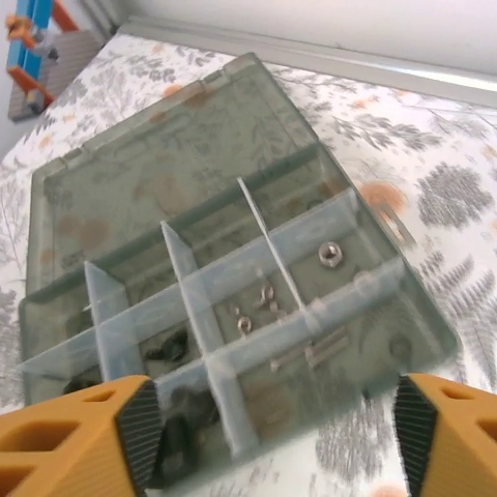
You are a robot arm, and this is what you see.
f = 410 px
The straight-line distance between the gripper tips and the box @ (182,136) is forty-one centimetres.
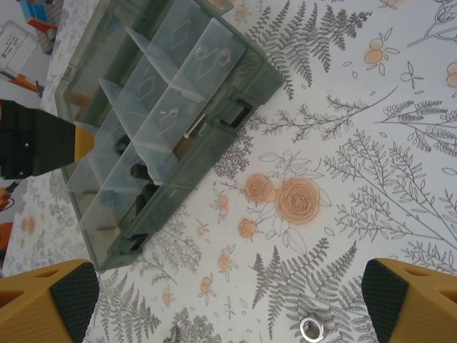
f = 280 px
The straight-line distance between the gripper tips and the silver nut @ (311,328) is seventeen centimetres.
